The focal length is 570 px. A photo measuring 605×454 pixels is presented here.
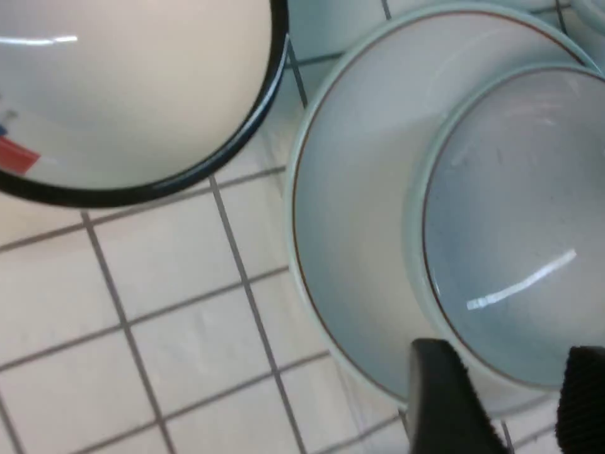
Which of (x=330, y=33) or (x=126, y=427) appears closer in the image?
(x=126, y=427)

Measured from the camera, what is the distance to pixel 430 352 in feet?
0.35

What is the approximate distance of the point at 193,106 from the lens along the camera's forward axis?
0.599 ft

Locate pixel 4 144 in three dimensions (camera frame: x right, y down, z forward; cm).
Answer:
(-8.1, -2.2, 15.6)

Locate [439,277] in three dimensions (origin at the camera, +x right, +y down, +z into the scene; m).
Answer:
(0.058, 0.021, 0.239)

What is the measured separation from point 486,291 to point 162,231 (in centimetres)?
13.9

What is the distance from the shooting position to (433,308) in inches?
7.65

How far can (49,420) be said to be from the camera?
0.20 metres

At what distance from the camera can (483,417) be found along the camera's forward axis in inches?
3.47

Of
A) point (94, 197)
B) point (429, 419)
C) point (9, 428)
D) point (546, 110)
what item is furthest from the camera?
point (546, 110)

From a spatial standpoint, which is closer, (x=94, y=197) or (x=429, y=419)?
(x=429, y=419)

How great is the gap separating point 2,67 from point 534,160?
0.21m

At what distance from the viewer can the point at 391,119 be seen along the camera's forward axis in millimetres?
230

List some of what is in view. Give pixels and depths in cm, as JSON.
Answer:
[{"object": "bowl", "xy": [551, 220], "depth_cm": 26.0}]

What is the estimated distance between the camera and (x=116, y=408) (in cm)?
20.3

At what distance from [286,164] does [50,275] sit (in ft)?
0.31

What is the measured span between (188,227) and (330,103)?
7.0cm

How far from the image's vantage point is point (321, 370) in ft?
0.75
